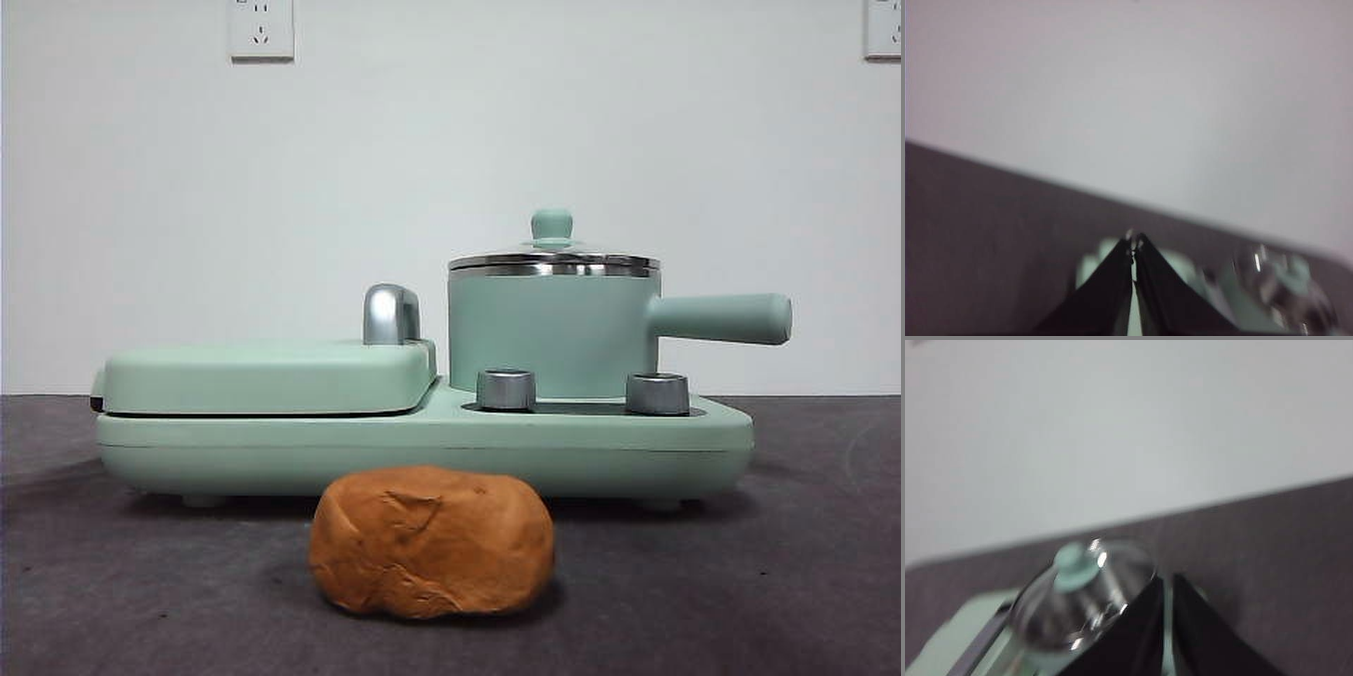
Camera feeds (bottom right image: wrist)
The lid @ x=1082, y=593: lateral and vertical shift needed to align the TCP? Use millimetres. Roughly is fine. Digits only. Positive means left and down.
(79, 163)

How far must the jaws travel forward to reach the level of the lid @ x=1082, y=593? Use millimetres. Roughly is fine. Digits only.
229

